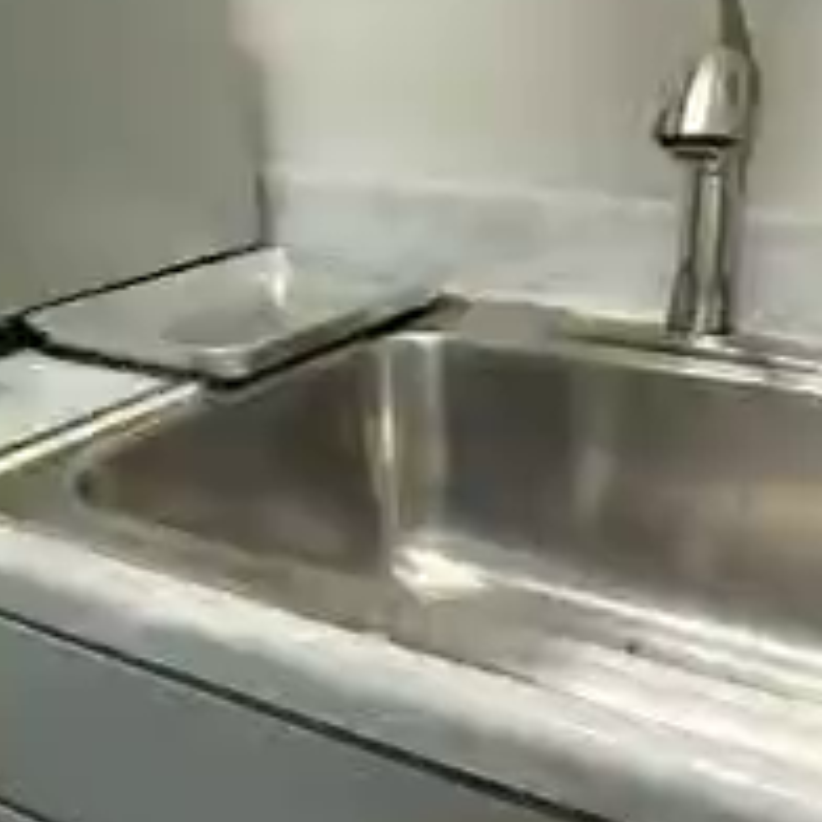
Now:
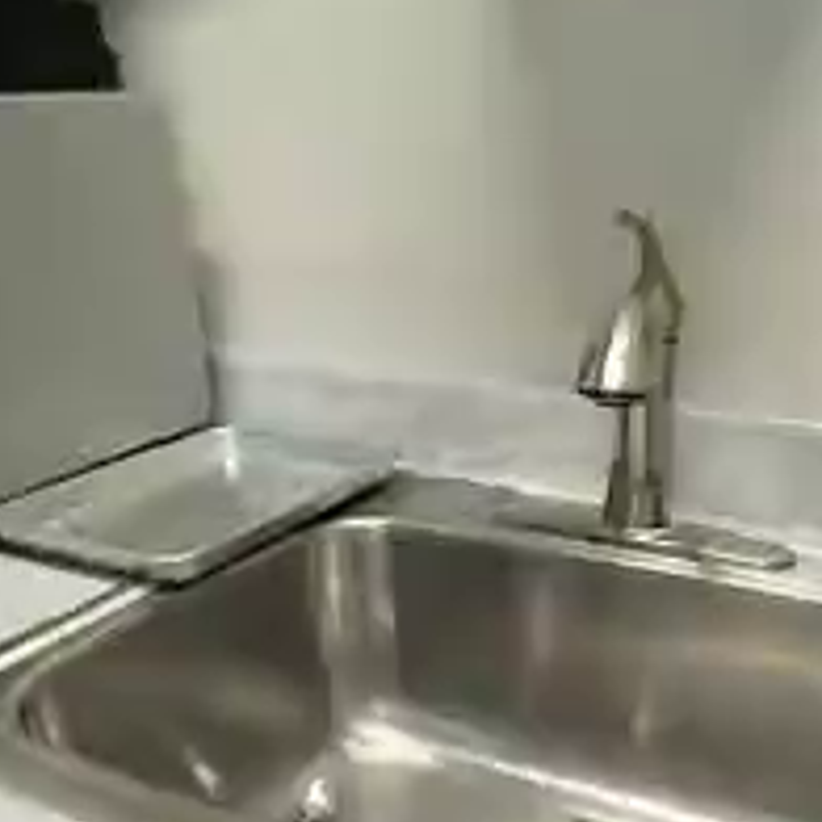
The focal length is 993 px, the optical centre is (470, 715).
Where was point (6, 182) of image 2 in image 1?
out of view
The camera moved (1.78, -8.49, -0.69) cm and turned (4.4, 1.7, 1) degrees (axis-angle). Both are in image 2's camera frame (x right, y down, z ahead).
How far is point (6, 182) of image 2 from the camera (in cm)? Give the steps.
Same point in image 1: out of view, so can't triangulate
Estimated depth ≈ 74.7 cm
